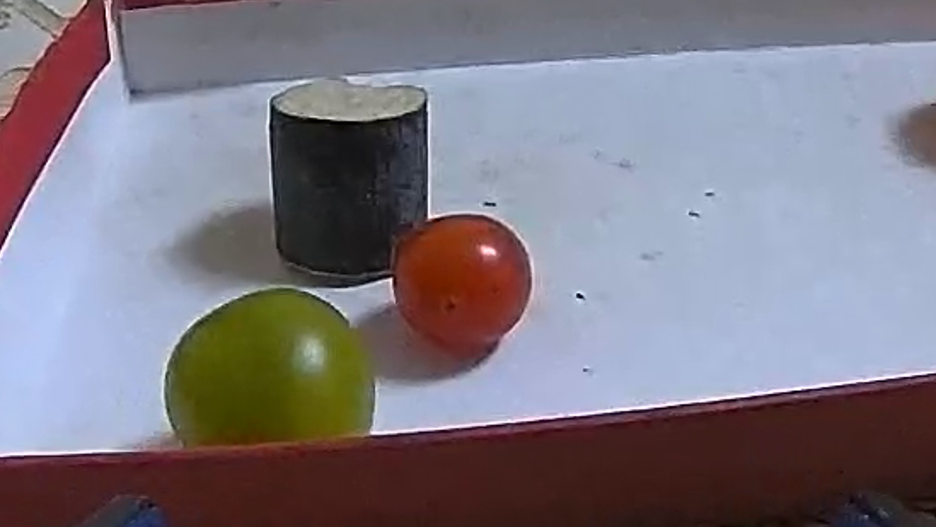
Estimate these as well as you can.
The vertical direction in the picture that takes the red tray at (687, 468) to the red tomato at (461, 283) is up.
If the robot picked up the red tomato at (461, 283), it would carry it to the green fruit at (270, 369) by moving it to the left in the frame.
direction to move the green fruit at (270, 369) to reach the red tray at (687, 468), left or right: right
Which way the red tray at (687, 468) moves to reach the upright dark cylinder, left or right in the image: left.
